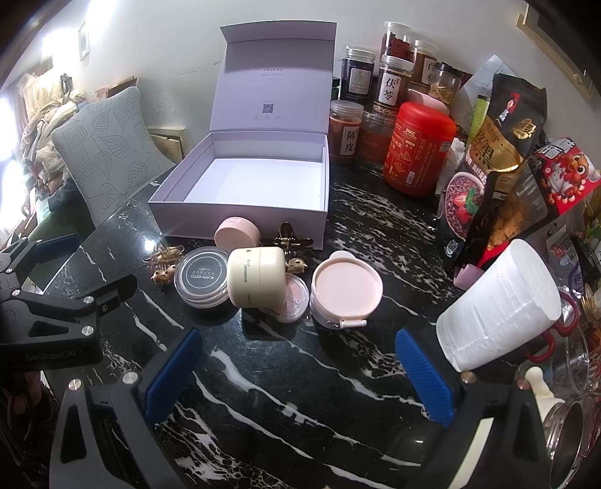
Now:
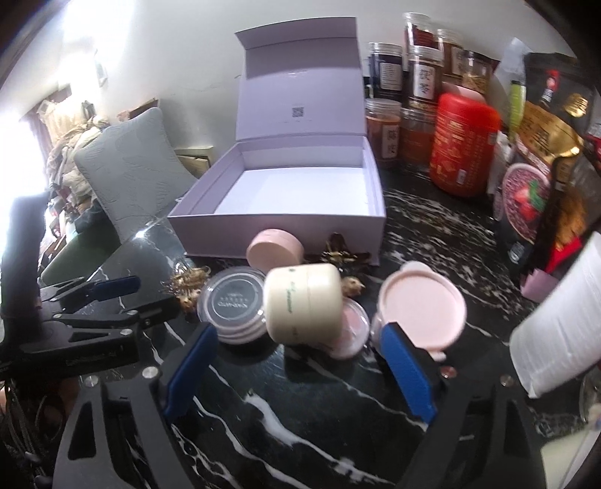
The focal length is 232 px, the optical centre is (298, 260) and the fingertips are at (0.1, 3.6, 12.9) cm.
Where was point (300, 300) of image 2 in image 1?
[253, 274]
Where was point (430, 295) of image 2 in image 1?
[354, 277]
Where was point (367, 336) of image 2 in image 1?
[306, 306]
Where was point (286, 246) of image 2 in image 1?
[246, 231]
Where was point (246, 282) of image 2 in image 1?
[214, 259]
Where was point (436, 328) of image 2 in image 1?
[357, 302]
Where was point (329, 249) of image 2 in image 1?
[280, 235]
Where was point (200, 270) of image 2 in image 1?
[175, 249]
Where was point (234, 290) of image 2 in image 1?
[203, 265]
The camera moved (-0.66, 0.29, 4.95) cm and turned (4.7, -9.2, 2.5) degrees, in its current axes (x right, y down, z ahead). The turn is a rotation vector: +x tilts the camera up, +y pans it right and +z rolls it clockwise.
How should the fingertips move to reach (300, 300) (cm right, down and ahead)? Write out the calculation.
Same point in image 1: (253, 274)
Lens distortion: small
Corrected for the turn = (253, 274) rotated by (-4.7, 9.2, -2.5) degrees = (292, 294)
Shift in x = 292 - 300 = -8 px, too small to triangulate
Estimated depth ~ 13.1 cm
Right of the camera = (x - centre x) * depth / focal length = (300 - 298) * 13.1 / 232 = 0.1 cm
Down from the camera = (y - centre y) * depth / focal length = (300 - 260) * 13.1 / 232 = 2.3 cm
Offset = (right, down, depth) - fingertips = (0.1, 2.3, 13.1) - (0.1, 3.6, 12.9) = (0.0, -1.3, 0.2) cm
Between the fingers? maybe
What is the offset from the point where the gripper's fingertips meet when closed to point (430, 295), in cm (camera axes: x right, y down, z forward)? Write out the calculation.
Same point in image 1: (354, 277)
Lens distortion: too large to triangulate
Estimated depth ~ 12.8 cm
Right of the camera ~ 8.3 cm
Down from the camera ~ 2.2 cm
Offset = (right, down, depth) - fingertips = (8.3, 2.2, 12.8) - (0.1, 3.6, 12.9) = (8.2, -1.4, -0.1) cm
Between the fingers? no
